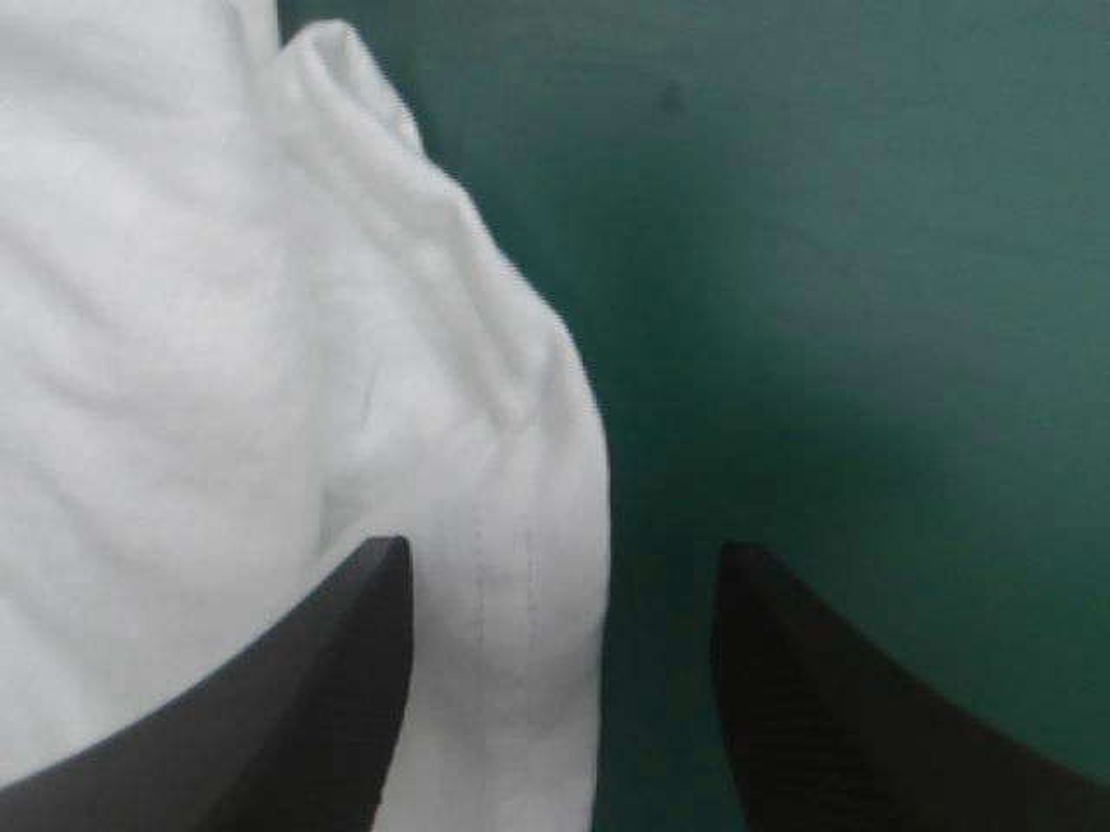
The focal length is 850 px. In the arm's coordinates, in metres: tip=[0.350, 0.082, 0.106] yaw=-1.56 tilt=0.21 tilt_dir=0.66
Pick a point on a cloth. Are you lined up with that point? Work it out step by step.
Cloth: at (280, 356)
Where the gripper would land: (568, 574)
Error right in the picture ≈ -0.045 m
Error up in the picture ≈ 0.032 m
Picture right, in the arm's axes = (cos(yaw), sin(yaw)) = (cos(-1.56), sin(-1.56)) = (0.011, -1.000)
Picture up, in the arm's axes = (-sin(yaw), cos(yaw)) = (1.000, 0.011)
Move = error right * picture right + error up * picture up = -0.045 * (0.011, -1.000) + 0.032 * (1.000, 0.011) = (0.032, 0.045) m
Goal = tip + move = (0.350, 0.082) + (0.032, 0.045) = (0.382, 0.127) m
Distance to move = sqrt(0.032^2 + 0.045^2) = 0.055 m
Lined up (within 0.02 m)? 0.055 >= 0.02, so no
